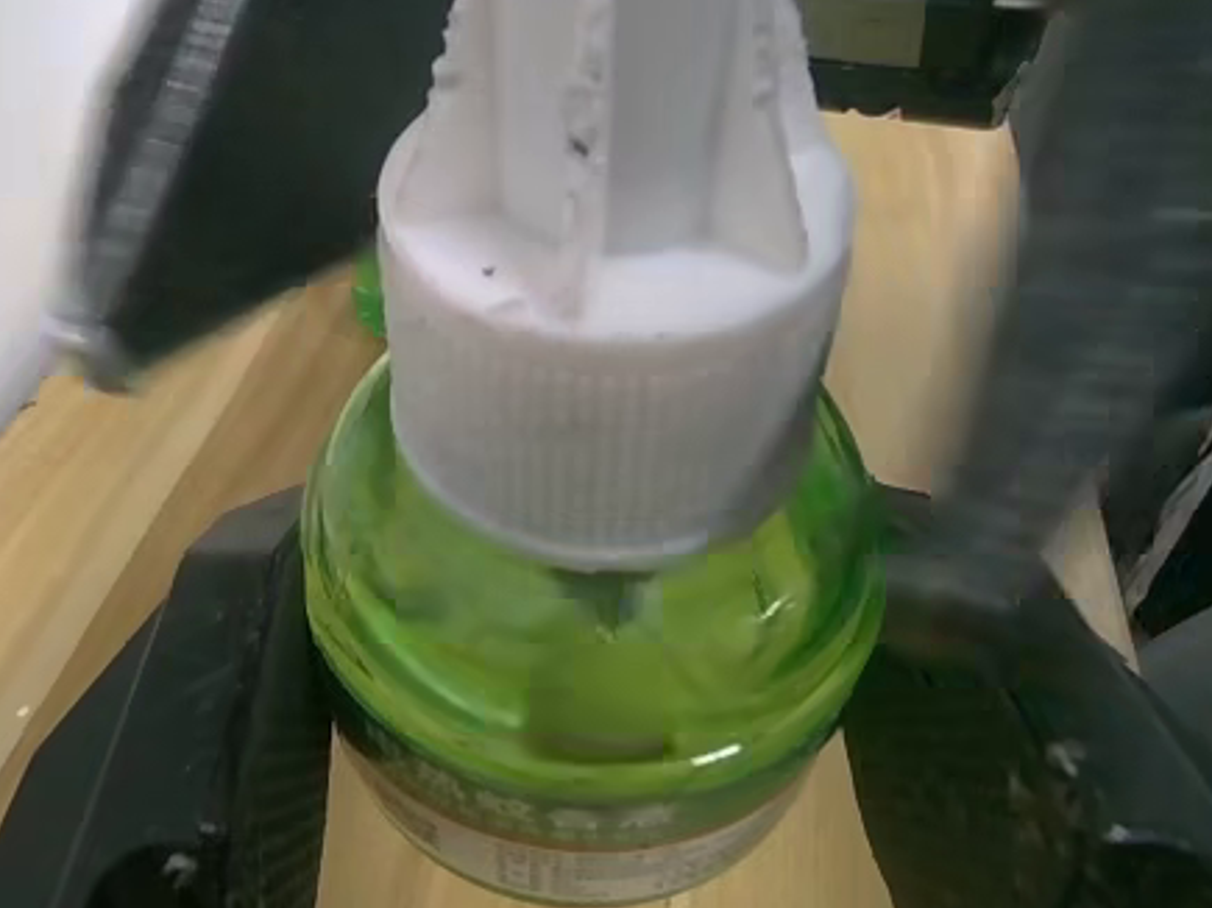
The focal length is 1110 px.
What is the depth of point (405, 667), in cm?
6.8
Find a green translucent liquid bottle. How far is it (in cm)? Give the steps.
Pixel: (586, 739)
Endpoints: (309, 620), (862, 665)
Span in the image = √((862 − 309)² + (665 − 620)²) = 555 px
True span ≈ 3.5 cm
Distance from the camera = focal length × true span / span in the image = 1110 × 3.5 / 555 = 7.0 cm
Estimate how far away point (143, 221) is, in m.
0.068
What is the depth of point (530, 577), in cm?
6.4
